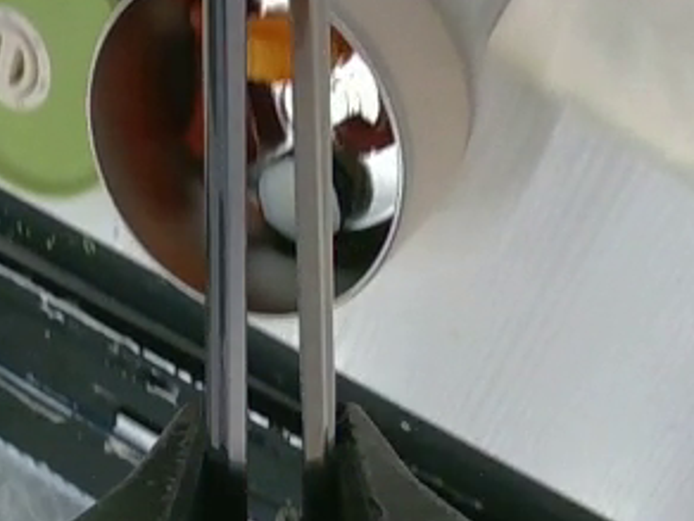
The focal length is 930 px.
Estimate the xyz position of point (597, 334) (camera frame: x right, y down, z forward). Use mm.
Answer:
(87, 26, 330)

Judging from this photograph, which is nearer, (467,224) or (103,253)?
(467,224)

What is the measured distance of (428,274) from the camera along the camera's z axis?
0.351 meters

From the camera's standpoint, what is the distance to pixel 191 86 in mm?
337

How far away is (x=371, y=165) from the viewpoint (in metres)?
0.330

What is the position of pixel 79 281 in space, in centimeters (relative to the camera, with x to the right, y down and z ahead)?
(-13.4, 1.1, 45.7)

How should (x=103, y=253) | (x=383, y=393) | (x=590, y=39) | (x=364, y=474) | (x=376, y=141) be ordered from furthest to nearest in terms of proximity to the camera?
(x=103, y=253)
(x=383, y=393)
(x=376, y=141)
(x=590, y=39)
(x=364, y=474)

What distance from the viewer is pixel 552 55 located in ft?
0.932

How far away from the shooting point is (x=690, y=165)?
281mm

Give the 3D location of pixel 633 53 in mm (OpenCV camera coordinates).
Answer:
(81, -59, 273)

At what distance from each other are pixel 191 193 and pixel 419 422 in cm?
13.5

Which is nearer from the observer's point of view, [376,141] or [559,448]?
[376,141]

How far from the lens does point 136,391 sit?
0.447m

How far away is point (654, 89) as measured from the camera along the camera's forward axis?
0.275m

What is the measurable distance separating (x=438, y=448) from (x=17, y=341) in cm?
22.8

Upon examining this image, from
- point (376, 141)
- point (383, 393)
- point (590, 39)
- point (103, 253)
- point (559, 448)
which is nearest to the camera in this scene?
point (590, 39)

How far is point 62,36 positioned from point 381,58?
16.6 centimetres

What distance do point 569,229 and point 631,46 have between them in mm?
69

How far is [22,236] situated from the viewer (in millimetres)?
465

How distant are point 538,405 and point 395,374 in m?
0.058

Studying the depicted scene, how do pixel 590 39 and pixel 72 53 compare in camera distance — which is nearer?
pixel 590 39

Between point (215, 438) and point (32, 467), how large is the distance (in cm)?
43.1

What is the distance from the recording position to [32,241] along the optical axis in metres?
0.464
